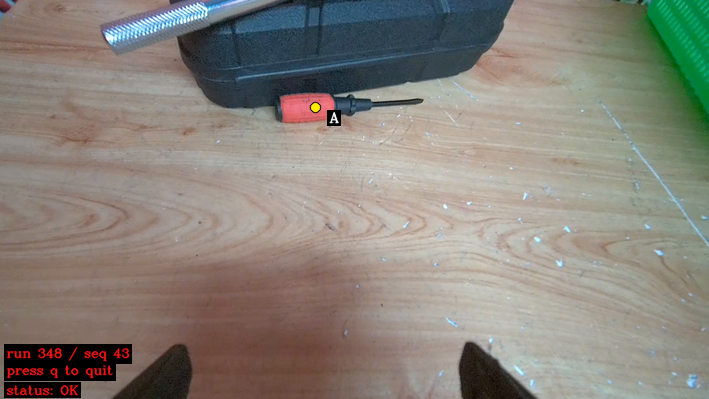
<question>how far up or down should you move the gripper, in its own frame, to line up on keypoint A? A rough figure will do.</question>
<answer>In tool coordinates, the vertical delta from the gripper's pointing axis to keypoint A is 6 cm up.</answer>
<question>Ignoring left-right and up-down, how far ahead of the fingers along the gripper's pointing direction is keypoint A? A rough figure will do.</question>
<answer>The remaining forward travel before the fingers are even with keypoint A is 14 cm.</answer>
